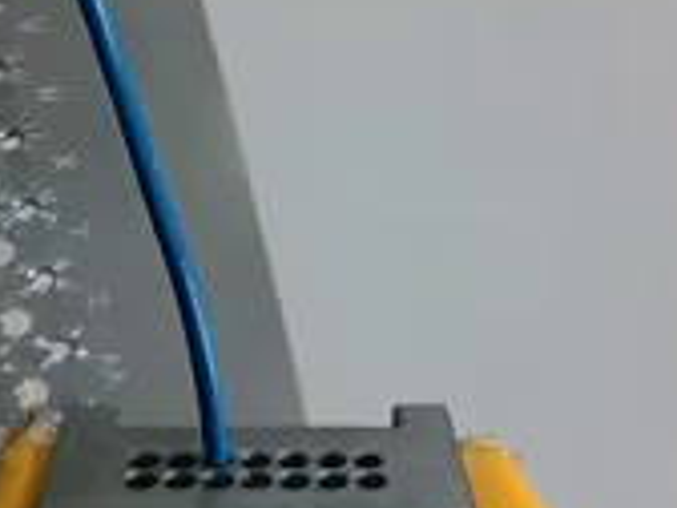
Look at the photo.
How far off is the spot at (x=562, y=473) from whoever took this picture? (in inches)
15 in, roughly.

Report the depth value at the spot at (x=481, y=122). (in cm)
It's about 38 cm away.

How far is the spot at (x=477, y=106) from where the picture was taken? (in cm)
Somewhere near 38 cm.

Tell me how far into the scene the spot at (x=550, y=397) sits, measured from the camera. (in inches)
15 in or so.

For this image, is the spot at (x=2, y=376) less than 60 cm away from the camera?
Yes

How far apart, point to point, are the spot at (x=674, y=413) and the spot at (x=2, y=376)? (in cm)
About 21 cm, straight-line.

